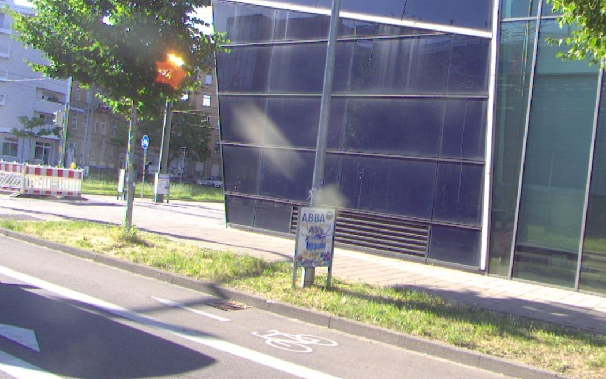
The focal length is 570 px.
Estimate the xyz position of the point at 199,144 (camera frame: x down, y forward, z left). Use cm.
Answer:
(-583, 8012, 1348)

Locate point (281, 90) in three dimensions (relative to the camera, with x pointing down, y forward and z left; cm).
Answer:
(-253, 1558, 52)

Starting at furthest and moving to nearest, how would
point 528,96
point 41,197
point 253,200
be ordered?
point 41,197 > point 253,200 > point 528,96

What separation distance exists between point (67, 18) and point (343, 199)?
21.8 feet

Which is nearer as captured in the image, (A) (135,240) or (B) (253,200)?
(A) (135,240)

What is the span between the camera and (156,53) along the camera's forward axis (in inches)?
439

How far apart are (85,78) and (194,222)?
6711 millimetres

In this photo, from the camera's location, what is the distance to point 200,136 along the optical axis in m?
78.4

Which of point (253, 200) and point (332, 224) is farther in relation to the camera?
point (253, 200)

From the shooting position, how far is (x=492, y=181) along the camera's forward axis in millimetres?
11522

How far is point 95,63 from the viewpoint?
442 inches

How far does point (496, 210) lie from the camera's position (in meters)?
11.5

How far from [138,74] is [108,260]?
12.1ft

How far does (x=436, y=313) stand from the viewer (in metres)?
7.70

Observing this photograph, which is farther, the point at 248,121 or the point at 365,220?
the point at 248,121

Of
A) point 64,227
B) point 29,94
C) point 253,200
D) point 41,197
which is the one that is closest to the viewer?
point 64,227

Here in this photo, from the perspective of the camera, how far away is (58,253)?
1097 centimetres

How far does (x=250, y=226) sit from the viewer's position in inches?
630

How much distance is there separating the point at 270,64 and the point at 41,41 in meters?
5.90

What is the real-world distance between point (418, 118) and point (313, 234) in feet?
16.9

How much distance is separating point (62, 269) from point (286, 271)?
341cm

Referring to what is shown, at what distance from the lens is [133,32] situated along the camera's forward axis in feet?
34.7

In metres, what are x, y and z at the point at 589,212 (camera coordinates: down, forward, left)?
(0.41, 10.15, -5.44)
